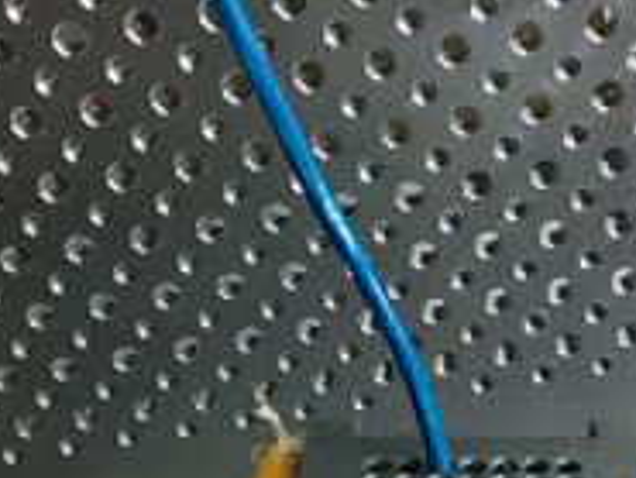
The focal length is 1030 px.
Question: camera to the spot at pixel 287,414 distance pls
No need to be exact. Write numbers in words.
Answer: thirty-five centimetres

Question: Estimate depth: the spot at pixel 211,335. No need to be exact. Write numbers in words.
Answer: thirty-three centimetres

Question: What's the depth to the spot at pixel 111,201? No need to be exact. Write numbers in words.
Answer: thirty-two centimetres

